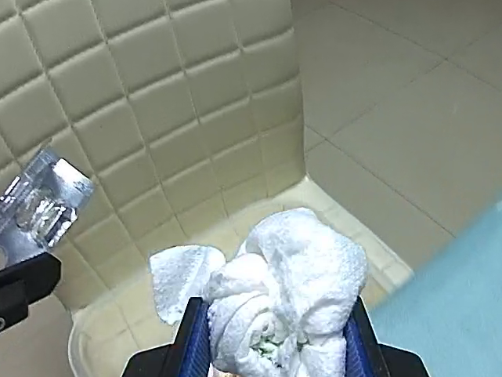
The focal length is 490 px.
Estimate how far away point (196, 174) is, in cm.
57.1
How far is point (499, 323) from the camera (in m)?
0.217
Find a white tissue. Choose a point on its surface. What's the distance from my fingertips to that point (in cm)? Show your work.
Where the fingertips would meet: pixel (274, 333), depth ~ 12.9 cm
White tissue: pixel (282, 299), depth ~ 11.1 cm
Ahead = object depth - fingertip depth = 11.1 - 12.9 = -1.8 cm
Right of the fingertips ~ 0.2 cm
Down from the fingertips ~ -1.3 cm
Total distance = sqrt(ahead**2 + right**2 + down**2) = sqrt((-1.8)**2 + 0.2**2 + (-1.3)**2) = 2.2 cm
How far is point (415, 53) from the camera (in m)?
1.611
